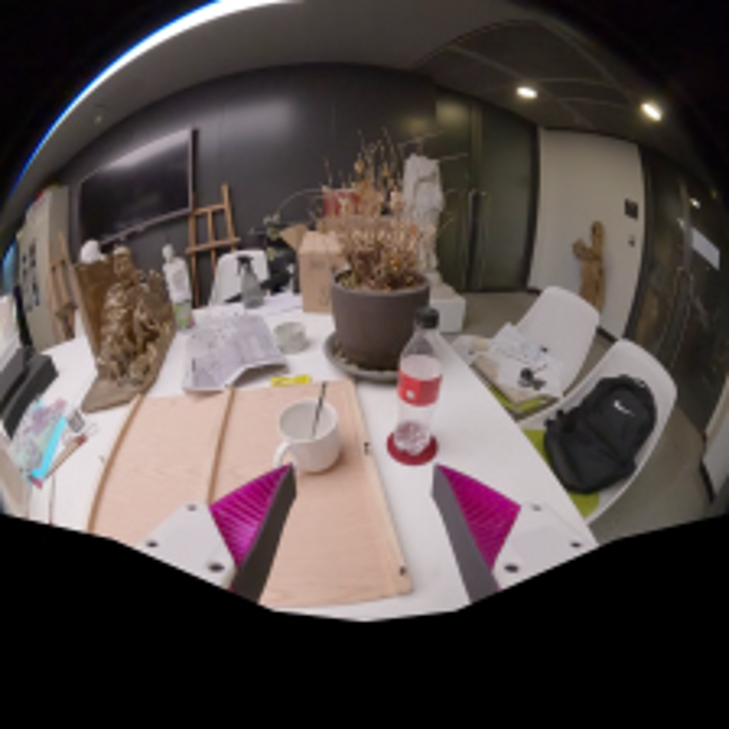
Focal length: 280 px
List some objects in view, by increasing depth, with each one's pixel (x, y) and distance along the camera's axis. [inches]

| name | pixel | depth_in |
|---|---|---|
| wooden board | [340, 545] | 12.8 |
| plastic bottle | [421, 369] | 14.3 |
| white mug | [310, 444] | 14.9 |
| red coaster | [431, 450] | 18.4 |
| potted dried plant | [379, 291] | 23.0 |
| newspaper | [219, 353] | 28.4 |
| cardboard box | [320, 258] | 33.7 |
| plastic bottle | [252, 297] | 39.1 |
| white chair | [564, 323] | 42.4 |
| white chair | [226, 284] | 66.6 |
| plastic bottle | [177, 275] | 70.9 |
| wooden easel | [232, 242] | 81.8 |

